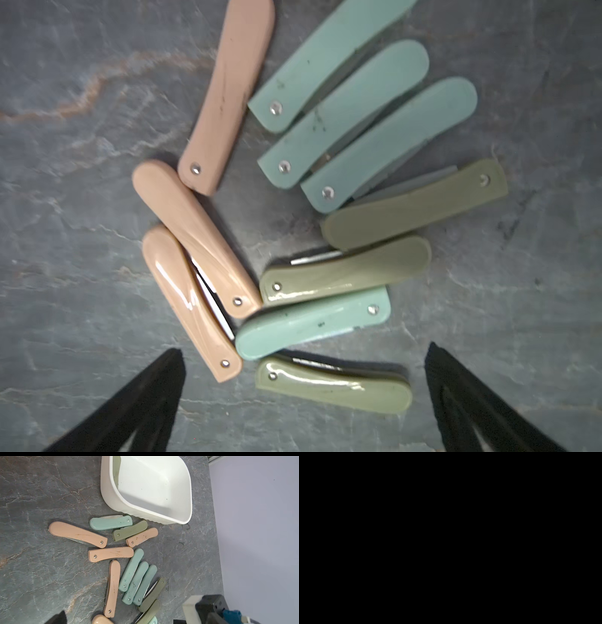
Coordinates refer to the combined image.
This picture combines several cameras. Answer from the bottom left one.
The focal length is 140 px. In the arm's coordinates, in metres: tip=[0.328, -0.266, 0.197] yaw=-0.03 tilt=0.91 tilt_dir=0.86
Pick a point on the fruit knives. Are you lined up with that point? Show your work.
Fruit knives: pixel (113, 588)
Going straight down, the gripper lands at: (61, 592)
Error right in the image: about 0.088 m
Error up in the image: about 0.001 m
Image right, in the arm's axes = (cos(yaw), sin(yaw)) = (cos(-0.03), sin(-0.03)) = (1.000, -0.030)
Image up, in the arm's axes = (-sin(yaw), cos(yaw)) = (0.030, 1.000)
Move = error right * image right + error up * image up = 0.088 * (1.000, -0.030) + 0.001 * (0.030, 1.000) = (0.088, -0.002) m
Target = tip + move = (0.328, -0.266) + (0.088, -0.002) = (0.416, -0.268) m
Length of the move = sqrt(0.088^2 + (-0.002)^2) = 0.088 m
Lined up (within 0.02 m)? 0.088 >= 0.02, so no
